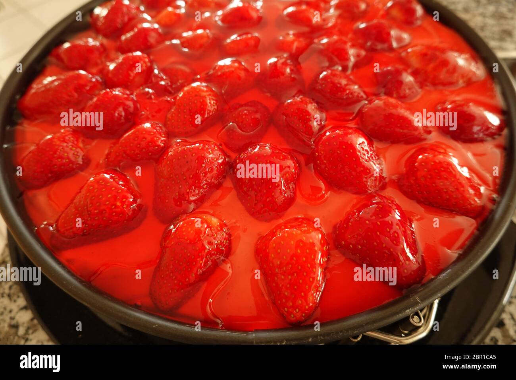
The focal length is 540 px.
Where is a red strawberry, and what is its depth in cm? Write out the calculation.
Location: (294, 267)
Edge pixels: (292, 218), (297, 323)
Span in the image = √((297 - 292)² + (323 - 218)²) = 105 px
True span ≈ 4.3 cm
Depth = focal length · true span / span in the image = 540 · 4.3 / 105 = 22.1 cm
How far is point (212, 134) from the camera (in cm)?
26.8
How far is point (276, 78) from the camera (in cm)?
28.2
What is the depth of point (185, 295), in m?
0.225
